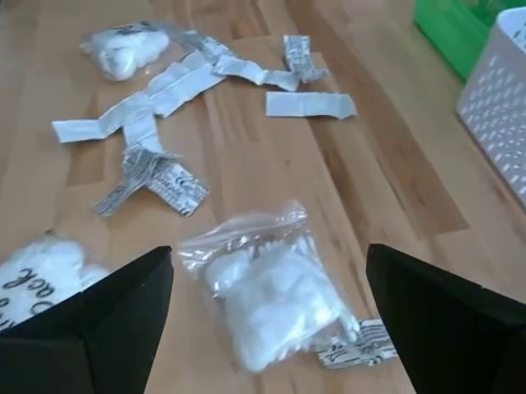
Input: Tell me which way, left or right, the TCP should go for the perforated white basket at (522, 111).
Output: right
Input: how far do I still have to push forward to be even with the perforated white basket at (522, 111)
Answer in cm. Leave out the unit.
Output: 16.7
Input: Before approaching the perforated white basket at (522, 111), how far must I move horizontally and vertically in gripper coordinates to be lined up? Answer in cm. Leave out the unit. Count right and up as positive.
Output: 19.4, 2.5
